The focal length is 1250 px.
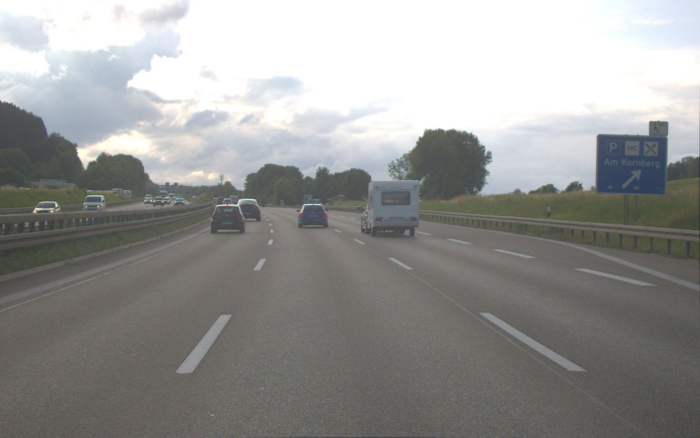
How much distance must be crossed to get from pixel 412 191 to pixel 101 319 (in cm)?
3835

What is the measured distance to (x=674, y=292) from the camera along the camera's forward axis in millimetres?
21144

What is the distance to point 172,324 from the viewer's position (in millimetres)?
15799

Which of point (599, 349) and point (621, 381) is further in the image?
point (599, 349)

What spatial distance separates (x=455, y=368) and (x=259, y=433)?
3686mm

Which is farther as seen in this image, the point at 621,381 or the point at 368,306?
the point at 368,306

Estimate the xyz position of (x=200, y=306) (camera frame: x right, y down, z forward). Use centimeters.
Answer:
(-221, 136, 1876)

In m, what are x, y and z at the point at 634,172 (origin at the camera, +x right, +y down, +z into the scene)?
(12.13, -1.77, 52.89)

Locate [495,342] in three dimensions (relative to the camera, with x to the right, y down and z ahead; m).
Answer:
(1.62, 1.39, 13.66)

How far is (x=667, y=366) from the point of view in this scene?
11.7 meters

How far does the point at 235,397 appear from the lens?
32.3 ft

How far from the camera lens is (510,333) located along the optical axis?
48.0 ft

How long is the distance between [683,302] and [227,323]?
7.42m

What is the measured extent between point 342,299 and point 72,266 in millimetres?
11553

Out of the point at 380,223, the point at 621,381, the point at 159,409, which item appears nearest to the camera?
the point at 159,409

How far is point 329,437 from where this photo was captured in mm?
8211

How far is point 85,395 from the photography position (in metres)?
10.0

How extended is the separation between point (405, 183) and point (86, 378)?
143ft

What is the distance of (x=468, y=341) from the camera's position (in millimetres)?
13904

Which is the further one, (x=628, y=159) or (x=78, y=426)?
(x=628, y=159)

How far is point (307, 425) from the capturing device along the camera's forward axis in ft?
28.4

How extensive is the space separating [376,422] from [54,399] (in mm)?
2750

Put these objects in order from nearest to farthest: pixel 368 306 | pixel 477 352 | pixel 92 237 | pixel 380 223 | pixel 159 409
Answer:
pixel 159 409
pixel 477 352
pixel 368 306
pixel 92 237
pixel 380 223
